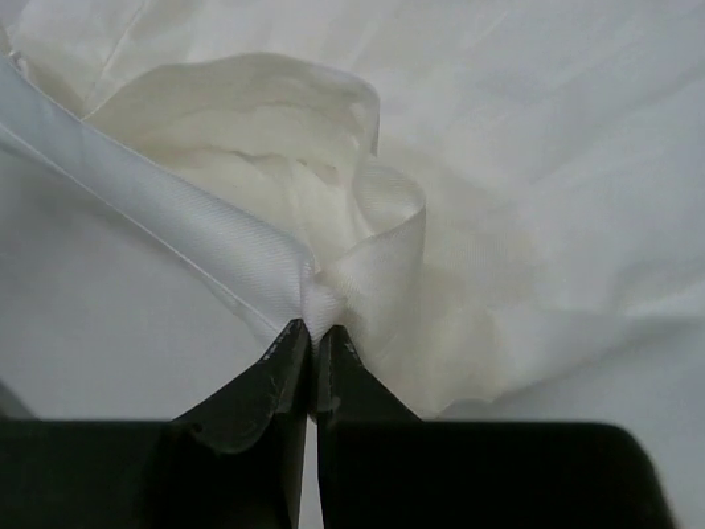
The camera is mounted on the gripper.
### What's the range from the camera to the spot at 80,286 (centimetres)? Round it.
The range from the camera to the spot at 80,286 is 38 cm.

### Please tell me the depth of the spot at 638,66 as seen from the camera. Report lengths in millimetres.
Relative to the camera, the spot at 638,66 sits at a depth of 283 mm.

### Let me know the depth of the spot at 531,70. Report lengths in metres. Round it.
The spot at 531,70 sits 0.30 m from the camera.

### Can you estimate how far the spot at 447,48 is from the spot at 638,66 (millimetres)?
The Euclidean distance from the spot at 638,66 to the spot at 447,48 measures 104 mm.

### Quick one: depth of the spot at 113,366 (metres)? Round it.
The estimated depth of the spot at 113,366 from the camera is 0.37 m.

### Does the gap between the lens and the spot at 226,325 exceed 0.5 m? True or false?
false

